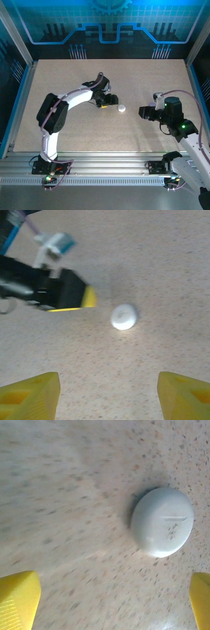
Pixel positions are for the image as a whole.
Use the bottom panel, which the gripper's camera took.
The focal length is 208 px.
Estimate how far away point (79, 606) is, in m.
0.144
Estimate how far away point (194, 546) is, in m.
0.191
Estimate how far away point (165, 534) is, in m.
0.137
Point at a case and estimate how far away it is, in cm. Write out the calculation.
Pixel: (162, 521)
Opposite edges: (143, 549), (181, 491)
Span in the image = sqrt((181 - 143)^2 + (549 - 491)^2) = 69 px
Real span ≈ 4.8 cm
Depth = focal length * real span / span in the image = 208 * 4.8 / 69 = 14.5 cm
